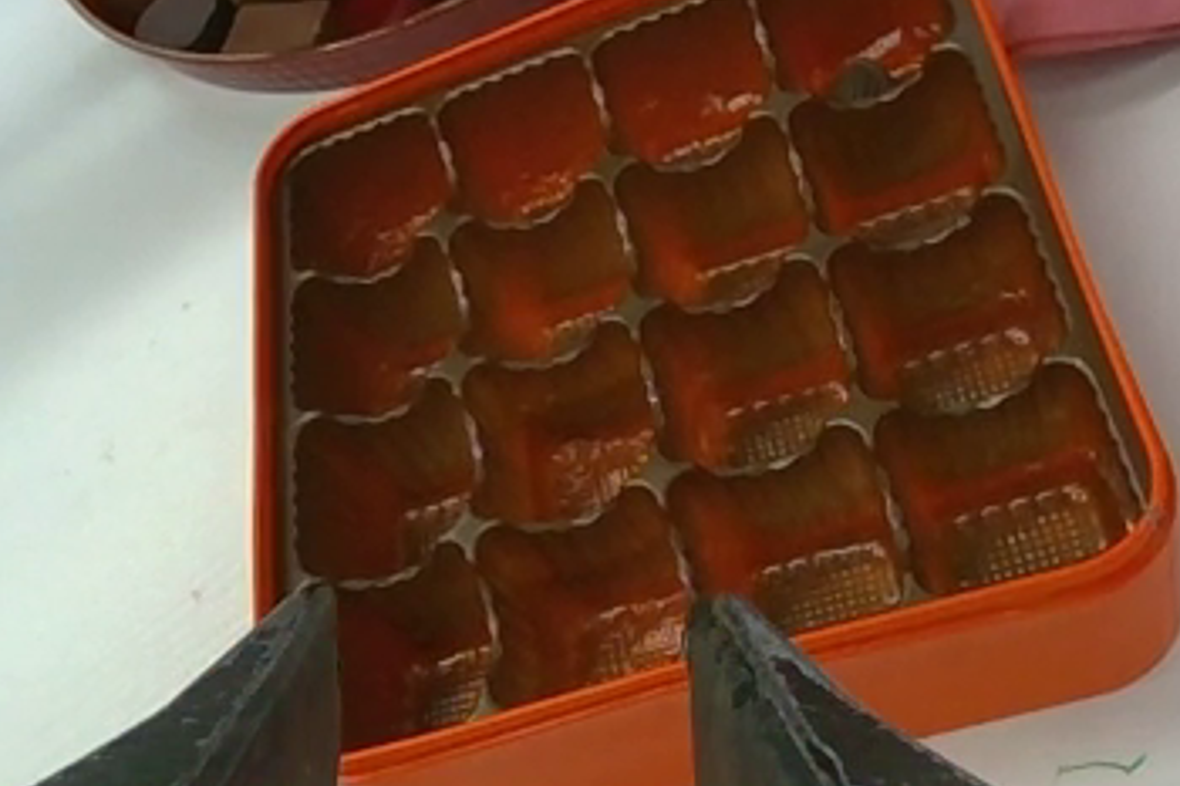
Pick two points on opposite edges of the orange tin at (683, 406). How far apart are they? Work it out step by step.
True span: about 18.1 cm
Opposite edges: (258, 574), (1080, 251)
Apparent span = sqrt((1080 - 258)^2 + (574 - 251)^2) = 883 px
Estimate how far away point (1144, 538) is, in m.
0.246
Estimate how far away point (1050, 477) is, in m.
0.300
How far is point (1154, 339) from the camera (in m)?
0.324
